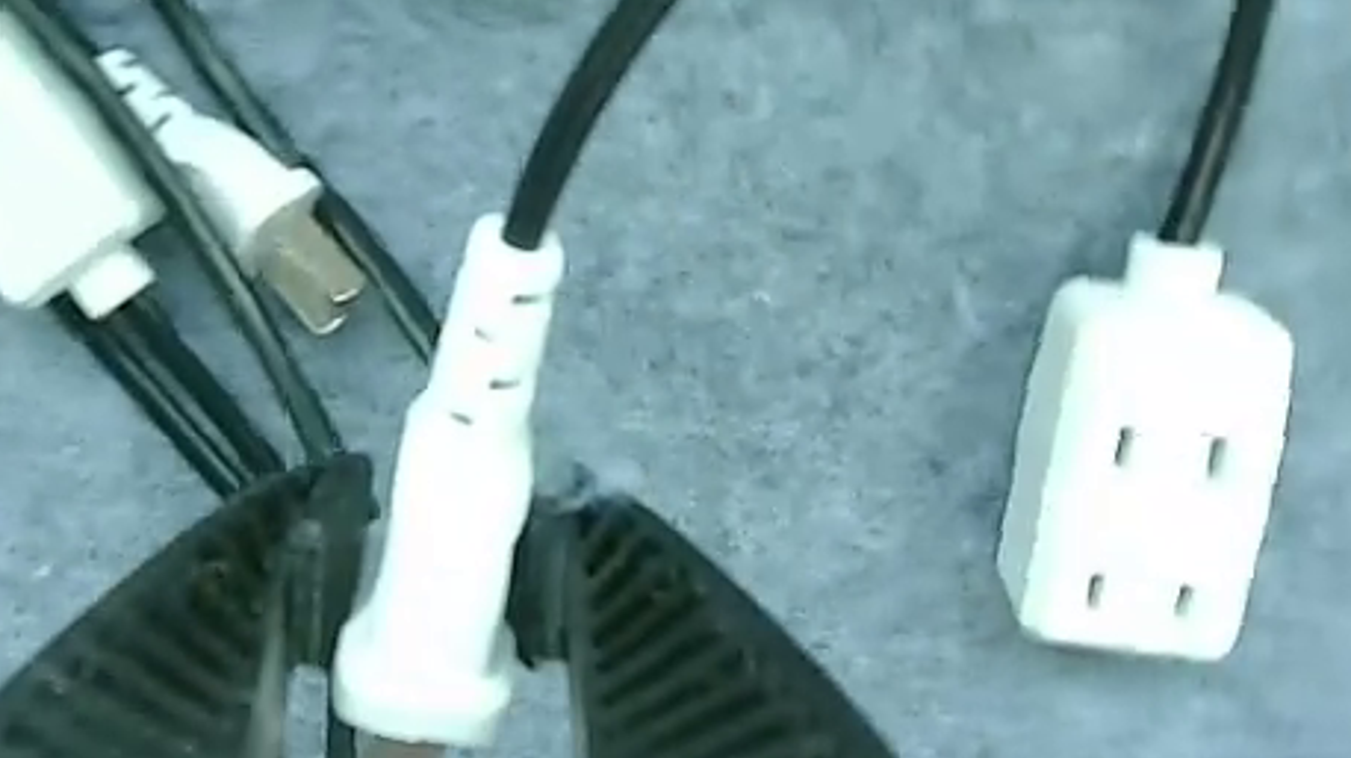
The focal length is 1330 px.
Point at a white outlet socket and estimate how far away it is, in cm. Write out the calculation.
Position in the image: (1137, 440)
Edge pixels: (1115, 650), (1182, 246)
Span in pixels = √((1182 − 1115)² + (650 − 246)²) = 410 px
Physical span ≈ 5.7 cm
Depth = focal length × physical span / span in pixels = 1330 × 5.7 / 410 = 18.5 cm
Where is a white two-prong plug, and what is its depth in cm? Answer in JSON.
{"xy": [432, 573], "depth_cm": 11.6}
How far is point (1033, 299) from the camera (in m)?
0.196
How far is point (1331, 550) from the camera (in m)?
0.196
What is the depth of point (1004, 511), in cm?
20.5
